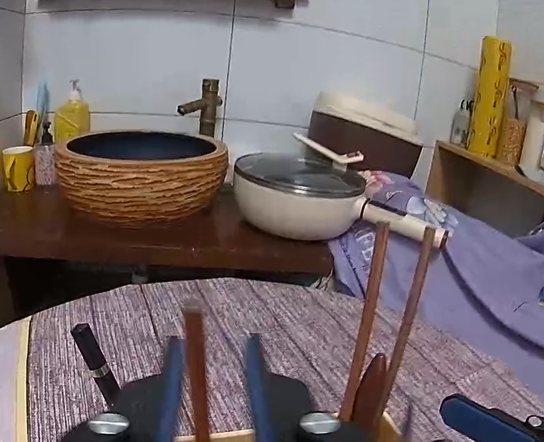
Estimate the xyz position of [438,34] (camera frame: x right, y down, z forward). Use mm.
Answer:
(542, -585, 1121)

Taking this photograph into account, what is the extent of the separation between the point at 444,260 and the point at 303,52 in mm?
679

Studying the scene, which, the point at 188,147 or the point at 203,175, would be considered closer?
the point at 203,175

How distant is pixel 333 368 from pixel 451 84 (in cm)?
107.9

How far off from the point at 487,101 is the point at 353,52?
42.2 cm

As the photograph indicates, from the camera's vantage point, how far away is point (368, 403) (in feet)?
0.654

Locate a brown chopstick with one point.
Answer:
[198,406]

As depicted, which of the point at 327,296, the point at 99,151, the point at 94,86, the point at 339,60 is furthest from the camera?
the point at 339,60

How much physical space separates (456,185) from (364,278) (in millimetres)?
690

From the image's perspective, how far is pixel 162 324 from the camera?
493 mm

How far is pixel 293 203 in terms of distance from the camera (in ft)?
2.462

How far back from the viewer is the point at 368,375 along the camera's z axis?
199 mm

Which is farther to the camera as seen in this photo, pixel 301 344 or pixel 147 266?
pixel 147 266

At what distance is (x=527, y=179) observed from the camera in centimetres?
85.5

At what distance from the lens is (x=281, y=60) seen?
3.522ft

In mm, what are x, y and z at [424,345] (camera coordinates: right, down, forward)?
(221, 172, 531)

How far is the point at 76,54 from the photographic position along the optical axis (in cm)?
95.4

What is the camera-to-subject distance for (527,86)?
0.962 m
